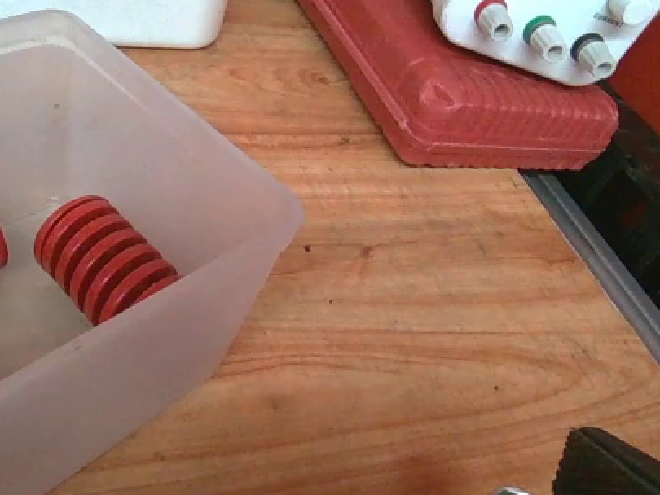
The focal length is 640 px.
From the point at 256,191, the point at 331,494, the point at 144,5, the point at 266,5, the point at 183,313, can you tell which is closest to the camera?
the point at 183,313

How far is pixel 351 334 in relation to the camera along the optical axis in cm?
22.4

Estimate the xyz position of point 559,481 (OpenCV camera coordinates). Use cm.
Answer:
(3.4, 3.5, 10.0)

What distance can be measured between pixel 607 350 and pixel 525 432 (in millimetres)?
61

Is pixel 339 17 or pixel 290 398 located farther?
pixel 339 17

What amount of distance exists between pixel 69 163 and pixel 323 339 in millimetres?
107

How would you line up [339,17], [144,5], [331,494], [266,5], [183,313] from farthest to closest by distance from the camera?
1. [266,5]
2. [339,17]
3. [144,5]
4. [331,494]
5. [183,313]

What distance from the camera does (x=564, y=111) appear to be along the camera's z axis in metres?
0.307

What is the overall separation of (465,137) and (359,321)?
0.111 m

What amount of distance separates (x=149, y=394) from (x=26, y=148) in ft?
0.327

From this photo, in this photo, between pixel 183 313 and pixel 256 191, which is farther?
pixel 256 191

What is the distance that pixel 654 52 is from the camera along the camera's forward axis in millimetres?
366

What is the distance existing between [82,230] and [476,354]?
0.472ft

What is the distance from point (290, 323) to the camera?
0.720ft

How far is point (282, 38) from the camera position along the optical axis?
0.356 meters

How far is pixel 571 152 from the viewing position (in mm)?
328

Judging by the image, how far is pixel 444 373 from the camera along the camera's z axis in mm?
225

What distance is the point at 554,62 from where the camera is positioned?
0.300m

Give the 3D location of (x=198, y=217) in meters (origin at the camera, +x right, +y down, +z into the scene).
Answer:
(-0.037, -0.008, 0.174)

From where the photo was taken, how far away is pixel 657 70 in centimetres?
36.4

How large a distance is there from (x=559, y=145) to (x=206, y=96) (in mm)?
173

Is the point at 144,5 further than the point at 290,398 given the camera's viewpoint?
Yes

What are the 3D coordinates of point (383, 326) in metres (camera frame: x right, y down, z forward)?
(0.019, 0.028, 0.231)
